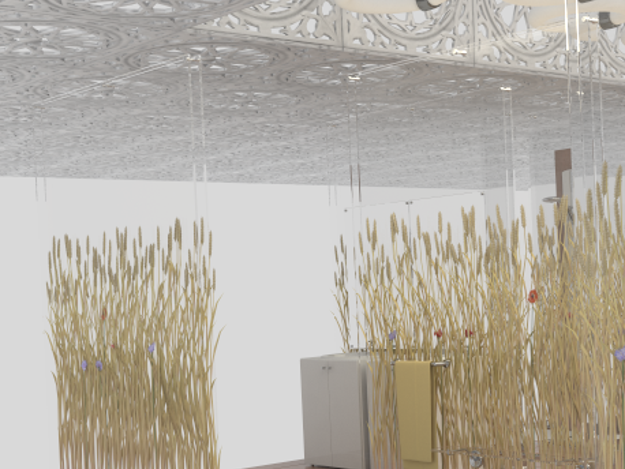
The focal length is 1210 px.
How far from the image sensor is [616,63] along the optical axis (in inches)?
179

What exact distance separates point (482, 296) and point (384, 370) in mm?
906

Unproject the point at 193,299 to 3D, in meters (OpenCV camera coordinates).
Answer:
(-0.65, 0.36, 6.61)

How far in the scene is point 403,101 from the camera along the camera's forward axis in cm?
714

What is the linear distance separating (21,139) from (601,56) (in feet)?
24.4

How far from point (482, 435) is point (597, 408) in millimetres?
2133

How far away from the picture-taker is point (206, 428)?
6534mm

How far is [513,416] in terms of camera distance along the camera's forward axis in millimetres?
6505

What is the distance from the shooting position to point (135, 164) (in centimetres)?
703

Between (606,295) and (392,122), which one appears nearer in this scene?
(606,295)

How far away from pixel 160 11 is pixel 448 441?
286 centimetres

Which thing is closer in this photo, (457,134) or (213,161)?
(457,134)

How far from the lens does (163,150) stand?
682cm

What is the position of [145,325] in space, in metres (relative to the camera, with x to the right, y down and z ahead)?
(-0.97, 0.53, 6.97)

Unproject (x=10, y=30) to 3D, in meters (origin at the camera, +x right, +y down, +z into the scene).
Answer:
(-1.67, -1.12, 6.72)

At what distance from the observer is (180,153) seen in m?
6.68

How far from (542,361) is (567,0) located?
228cm

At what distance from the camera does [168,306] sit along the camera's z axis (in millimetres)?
6788

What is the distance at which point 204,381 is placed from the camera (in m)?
6.55

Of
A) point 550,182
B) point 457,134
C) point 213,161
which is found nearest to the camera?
point 550,182

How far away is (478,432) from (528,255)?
3.44 feet

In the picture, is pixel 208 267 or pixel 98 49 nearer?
pixel 208 267

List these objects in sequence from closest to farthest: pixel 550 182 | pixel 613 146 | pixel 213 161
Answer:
1. pixel 613 146
2. pixel 550 182
3. pixel 213 161
